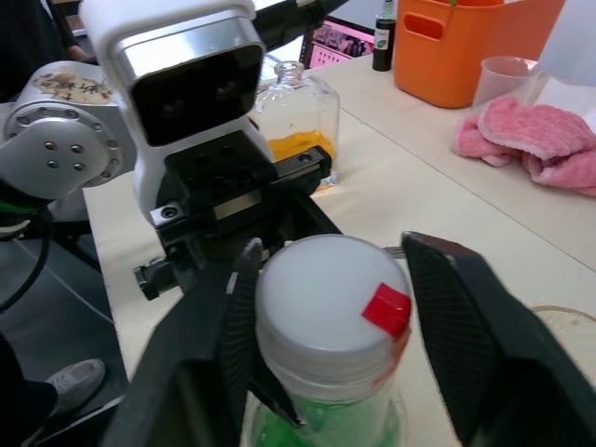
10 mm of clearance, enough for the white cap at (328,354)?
no
